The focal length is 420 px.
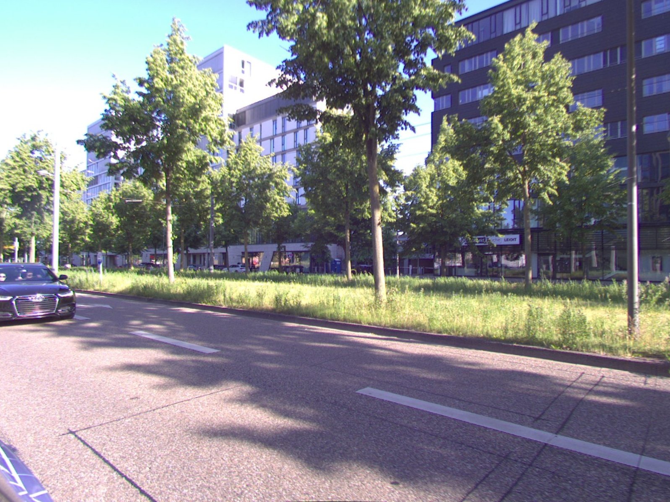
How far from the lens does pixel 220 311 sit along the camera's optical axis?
12.1 m

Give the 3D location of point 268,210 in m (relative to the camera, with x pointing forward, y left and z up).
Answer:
(33.50, 5.34, 3.16)

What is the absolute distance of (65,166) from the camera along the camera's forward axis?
31.0 metres

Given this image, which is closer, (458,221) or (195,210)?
(458,221)

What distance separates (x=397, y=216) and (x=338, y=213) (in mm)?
7259

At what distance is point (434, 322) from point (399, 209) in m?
24.6

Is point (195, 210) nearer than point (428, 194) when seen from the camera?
No

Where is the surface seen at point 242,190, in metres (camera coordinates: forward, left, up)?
(33.38, 7.37, 4.70)

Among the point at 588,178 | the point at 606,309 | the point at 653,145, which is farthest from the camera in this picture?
the point at 653,145

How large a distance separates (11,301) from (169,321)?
11.9 feet

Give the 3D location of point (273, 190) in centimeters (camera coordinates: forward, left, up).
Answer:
(3213, 475, 448)

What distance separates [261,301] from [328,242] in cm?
2678

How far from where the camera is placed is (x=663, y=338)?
21.6ft

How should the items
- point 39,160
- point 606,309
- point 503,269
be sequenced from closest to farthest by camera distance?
point 606,309 < point 39,160 < point 503,269

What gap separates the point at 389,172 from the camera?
23.3 m

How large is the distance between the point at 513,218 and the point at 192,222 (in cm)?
3317

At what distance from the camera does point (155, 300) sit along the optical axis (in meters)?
14.6

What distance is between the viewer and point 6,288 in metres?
10.4

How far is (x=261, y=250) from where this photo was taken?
69809mm

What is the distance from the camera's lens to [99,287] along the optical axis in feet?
63.9

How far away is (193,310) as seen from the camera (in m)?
12.6

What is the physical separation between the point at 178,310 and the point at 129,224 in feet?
115

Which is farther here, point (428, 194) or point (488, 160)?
point (428, 194)
